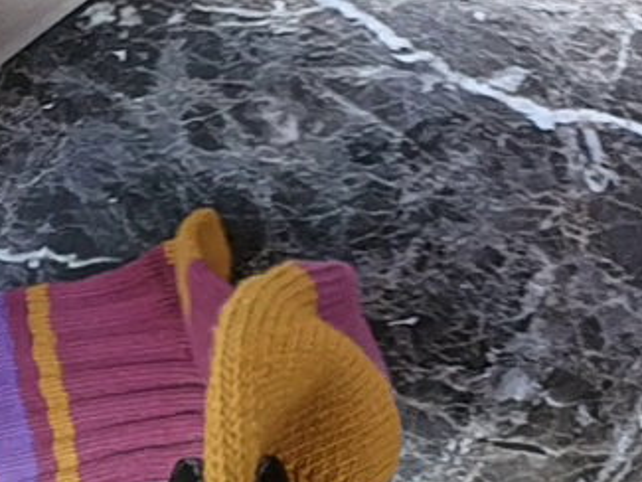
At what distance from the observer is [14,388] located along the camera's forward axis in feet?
0.73

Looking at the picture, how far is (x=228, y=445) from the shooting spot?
0.264 ft

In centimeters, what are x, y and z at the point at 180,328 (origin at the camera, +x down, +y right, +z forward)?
(2.9, -4.5, 21.4)

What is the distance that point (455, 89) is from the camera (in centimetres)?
21.4

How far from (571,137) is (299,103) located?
0.09 meters

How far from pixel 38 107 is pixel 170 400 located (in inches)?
4.94

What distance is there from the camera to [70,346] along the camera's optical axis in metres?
0.22

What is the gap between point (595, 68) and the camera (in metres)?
0.21

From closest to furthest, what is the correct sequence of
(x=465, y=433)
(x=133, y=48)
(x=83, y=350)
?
(x=465, y=433), (x=83, y=350), (x=133, y=48)

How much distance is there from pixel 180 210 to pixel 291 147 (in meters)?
0.04

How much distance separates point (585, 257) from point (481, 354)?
0.144ft

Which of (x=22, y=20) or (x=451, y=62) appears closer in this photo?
(x=451, y=62)

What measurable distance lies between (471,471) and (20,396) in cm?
15.6

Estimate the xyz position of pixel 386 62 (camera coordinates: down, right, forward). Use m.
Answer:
(-0.059, 0.022, 0.220)

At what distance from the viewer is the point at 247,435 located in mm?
84

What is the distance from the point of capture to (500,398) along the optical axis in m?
0.20

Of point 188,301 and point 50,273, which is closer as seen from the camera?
point 188,301

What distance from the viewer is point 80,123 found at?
0.24 meters

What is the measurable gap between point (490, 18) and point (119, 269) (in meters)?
0.15

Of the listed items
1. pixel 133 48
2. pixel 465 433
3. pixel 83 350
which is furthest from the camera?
pixel 133 48

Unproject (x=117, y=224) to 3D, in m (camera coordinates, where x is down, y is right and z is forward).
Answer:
(-0.006, -0.071, 0.230)

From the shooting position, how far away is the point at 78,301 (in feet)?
0.72
